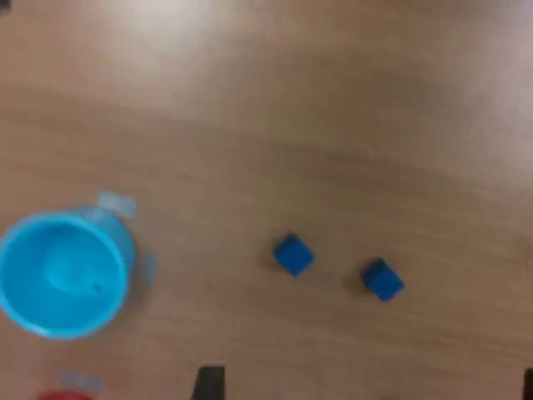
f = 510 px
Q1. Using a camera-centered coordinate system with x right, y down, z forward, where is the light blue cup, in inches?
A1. (-6.9, 2.1, 17.8)

